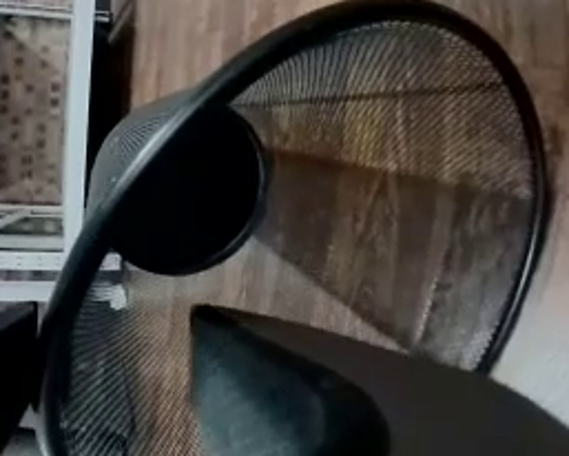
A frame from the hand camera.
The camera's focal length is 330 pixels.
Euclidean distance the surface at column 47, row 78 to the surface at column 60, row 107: 14 cm
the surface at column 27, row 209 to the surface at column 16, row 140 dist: 31 cm
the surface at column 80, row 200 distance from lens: 80 cm
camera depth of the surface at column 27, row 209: 110 cm
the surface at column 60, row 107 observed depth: 110 cm
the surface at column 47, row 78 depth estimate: 103 cm
